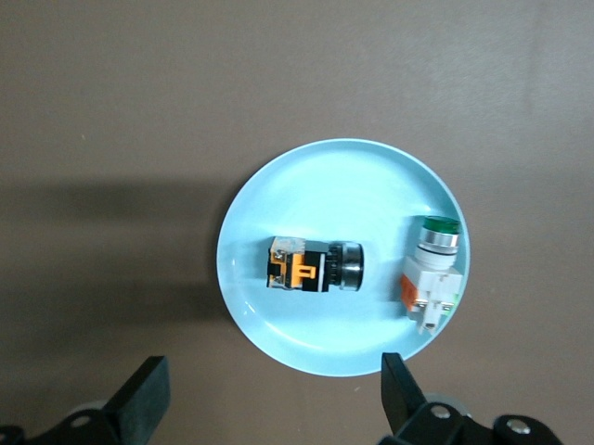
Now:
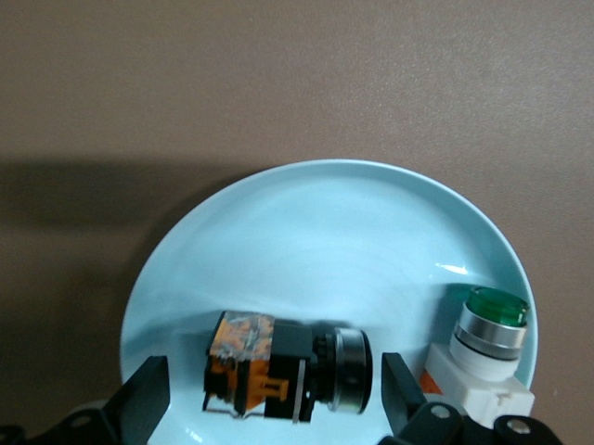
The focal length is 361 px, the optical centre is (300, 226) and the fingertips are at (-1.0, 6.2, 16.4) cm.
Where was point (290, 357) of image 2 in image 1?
[316, 252]
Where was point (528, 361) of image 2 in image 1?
[463, 260]
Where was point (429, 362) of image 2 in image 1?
[404, 267]
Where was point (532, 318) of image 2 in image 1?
[463, 232]
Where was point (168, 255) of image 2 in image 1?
[241, 203]
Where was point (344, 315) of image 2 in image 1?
[349, 238]
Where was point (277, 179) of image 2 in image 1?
[302, 153]
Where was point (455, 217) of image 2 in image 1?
[415, 173]
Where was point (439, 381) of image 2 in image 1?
[409, 275]
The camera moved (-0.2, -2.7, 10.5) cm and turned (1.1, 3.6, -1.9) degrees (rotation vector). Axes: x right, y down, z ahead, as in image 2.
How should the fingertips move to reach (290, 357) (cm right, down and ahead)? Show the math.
Same point in image 1: (316, 252)
Lens distortion: small
Without the rotation = (316, 252) rotated by (-1.1, -3.6, 1.9) degrees = (292, 259)
Shift in y = 259 - 357 = -98 px
Pixels from centre = 259 - 226 = 33 px
Depth = (focal length * move down - pixels from centre * move ahead) / shift = (361 * (-2.7) - 33 * 10.5) / (-98) = (-974.7 - 346.5) / (-98) = -1321.2 / (-98) = 13.5 cm
Right of the camera = (x - centre x) * depth / focal length = (290 - 300) * 13.5 / 361 = -0.4 cm
Down from the camera = (y - centre y) * depth / focal length = (357 - 226) * 13.5 / 361 = 4.9 cm
From the fingertips = (right, down, depth) - fingertips = (-0.4, 4.9, 13.5) - (-1.0, 6.2, 16.4) = (0.6, -1.3, -2.9) cm
Would the fingertips close on that exact spot? maybe
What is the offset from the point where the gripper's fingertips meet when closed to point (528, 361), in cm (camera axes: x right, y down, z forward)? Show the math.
Same point in image 1: (463, 260)
Lens distortion: small
Without the rotation = (463, 260) rotated by (-1.1, -3.6, 1.9) degrees = (435, 271)
Shift in x = 435 - 528 = -93 px
Pixels from centre = 435 - 300 = 135 px
Depth = (focal length * move right - pixels from centre * move ahead) / shift = (361 * (-0.2) - 135 * 10.5) / (-93) = (-72.2 - 1417.5) / (-93) = -1489.7 / (-93) = 16.0 cm
Right of the camera ~ 10.3 cm
Down from the camera ~ 6.1 cm
From the fingertips = (right, down, depth) - fingertips = (10.3, 6.1, 16.0) - (-1.0, 6.2, 16.4) = (11.3, -0.1, -0.4) cm
Would the fingertips close on that exact spot? no
